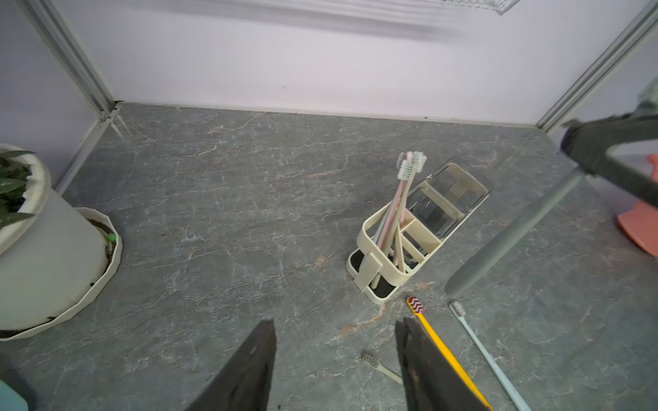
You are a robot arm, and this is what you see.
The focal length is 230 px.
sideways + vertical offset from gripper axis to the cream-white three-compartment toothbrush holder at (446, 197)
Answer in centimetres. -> Right 17.2 cm, down 6.3 cm
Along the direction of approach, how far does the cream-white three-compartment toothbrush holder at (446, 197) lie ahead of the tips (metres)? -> 0.250 m
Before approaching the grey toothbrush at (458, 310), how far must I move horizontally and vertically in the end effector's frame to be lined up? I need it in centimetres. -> Right 18.7 cm, down 20.0 cm
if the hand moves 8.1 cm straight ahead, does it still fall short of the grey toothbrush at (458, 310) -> Yes
